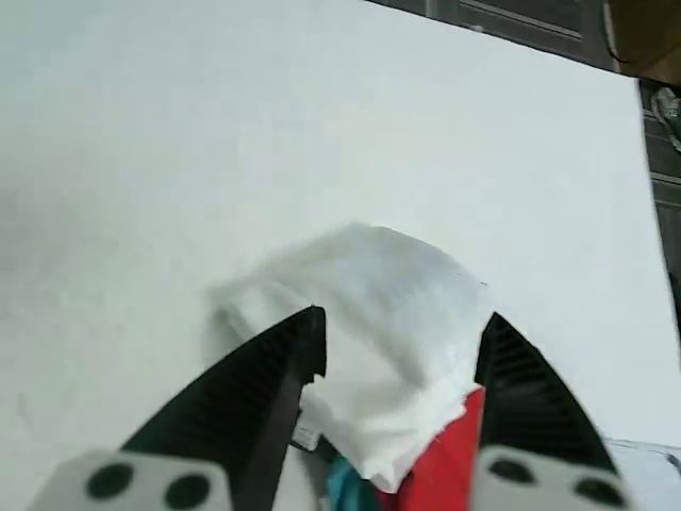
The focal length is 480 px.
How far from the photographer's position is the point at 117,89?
0.35 m

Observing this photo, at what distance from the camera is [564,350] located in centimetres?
41.0

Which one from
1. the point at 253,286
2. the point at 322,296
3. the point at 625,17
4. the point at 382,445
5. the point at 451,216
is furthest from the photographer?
the point at 625,17

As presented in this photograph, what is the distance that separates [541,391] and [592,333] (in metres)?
0.37

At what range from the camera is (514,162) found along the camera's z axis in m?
0.44

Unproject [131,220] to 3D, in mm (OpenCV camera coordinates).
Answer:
(-151, -24, 331)

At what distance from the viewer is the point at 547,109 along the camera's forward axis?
1.549ft

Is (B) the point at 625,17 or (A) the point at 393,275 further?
(B) the point at 625,17

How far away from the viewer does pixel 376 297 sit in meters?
0.29

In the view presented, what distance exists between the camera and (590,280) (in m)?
0.44

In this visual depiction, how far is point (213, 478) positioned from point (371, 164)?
1.132ft

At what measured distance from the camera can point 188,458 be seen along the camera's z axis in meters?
0.08

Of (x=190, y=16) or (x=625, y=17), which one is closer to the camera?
(x=190, y=16)

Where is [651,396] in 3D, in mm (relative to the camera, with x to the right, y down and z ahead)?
(266, 124, 426)

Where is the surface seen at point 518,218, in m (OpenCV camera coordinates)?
(0.149, -0.033, 0.429)

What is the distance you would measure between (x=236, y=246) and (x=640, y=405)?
0.37 metres

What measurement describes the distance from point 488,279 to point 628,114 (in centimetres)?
26.3

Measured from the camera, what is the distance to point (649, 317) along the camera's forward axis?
44.6 cm

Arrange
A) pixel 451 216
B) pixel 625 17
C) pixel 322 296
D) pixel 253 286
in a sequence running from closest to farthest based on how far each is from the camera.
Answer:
pixel 322 296, pixel 253 286, pixel 451 216, pixel 625 17

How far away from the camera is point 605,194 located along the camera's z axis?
468 millimetres

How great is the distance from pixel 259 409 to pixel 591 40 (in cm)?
182.3

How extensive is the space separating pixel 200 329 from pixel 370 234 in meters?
0.14

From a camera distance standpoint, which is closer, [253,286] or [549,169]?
[253,286]
